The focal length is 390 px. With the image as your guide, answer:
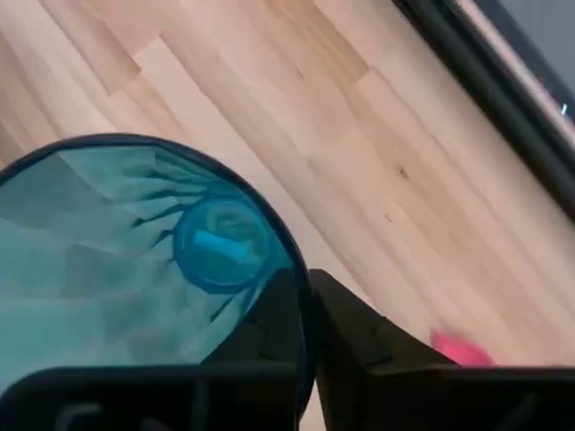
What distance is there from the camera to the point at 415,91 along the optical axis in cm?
26.1

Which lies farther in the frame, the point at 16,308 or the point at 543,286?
the point at 543,286

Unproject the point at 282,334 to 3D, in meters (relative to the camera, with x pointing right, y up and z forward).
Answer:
(-0.001, -0.021, 0.068)

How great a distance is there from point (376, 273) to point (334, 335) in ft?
0.605

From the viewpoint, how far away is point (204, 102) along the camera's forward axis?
0.253 m

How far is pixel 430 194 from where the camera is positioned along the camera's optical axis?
258 millimetres

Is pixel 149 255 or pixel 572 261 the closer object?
pixel 149 255

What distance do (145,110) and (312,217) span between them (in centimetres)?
12.9

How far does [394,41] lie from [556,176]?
13.4 centimetres

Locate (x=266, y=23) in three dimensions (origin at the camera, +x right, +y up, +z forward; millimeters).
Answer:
(-14, 127, 258)

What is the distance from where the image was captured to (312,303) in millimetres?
92

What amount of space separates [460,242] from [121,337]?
0.710 feet

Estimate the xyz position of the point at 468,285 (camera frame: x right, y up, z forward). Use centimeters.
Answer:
(11.8, -4.6, 25.7)

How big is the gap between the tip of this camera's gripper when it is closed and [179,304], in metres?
0.043

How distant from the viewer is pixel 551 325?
25.8 centimetres

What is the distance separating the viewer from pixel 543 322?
0.258 m

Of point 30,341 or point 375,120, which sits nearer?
point 30,341

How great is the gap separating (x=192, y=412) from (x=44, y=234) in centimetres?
10.7

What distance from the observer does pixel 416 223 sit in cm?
25.7

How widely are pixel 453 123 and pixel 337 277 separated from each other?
12.7cm

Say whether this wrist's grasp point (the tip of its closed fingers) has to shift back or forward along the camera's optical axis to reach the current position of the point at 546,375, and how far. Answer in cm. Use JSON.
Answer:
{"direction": "back", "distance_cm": 7.2}

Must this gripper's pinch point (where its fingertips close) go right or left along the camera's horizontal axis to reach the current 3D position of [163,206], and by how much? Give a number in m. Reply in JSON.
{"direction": "left", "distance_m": 0.046}

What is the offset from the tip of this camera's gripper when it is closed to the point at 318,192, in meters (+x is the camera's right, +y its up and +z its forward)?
(0.013, 0.035, 0.145)

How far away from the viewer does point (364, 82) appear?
26.0cm

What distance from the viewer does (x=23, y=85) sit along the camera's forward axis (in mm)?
248
